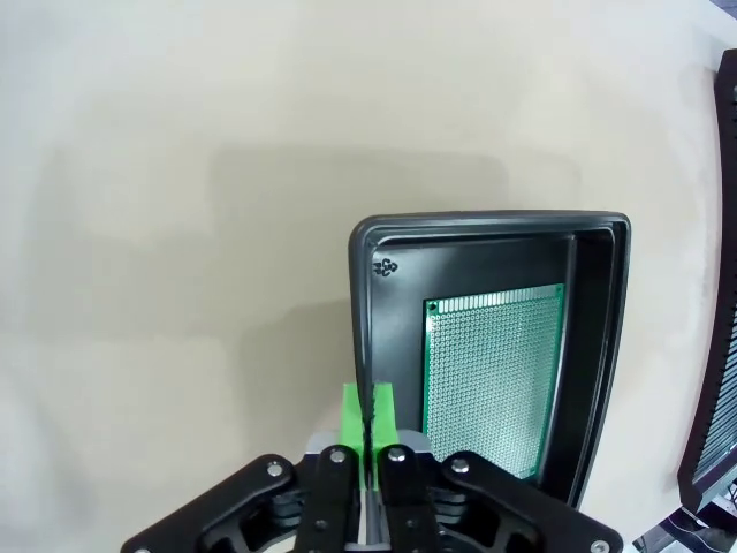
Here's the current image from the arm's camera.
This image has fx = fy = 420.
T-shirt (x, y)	No T-shirt in this image
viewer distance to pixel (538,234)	18 cm
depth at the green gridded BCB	19 cm
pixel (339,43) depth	18 cm
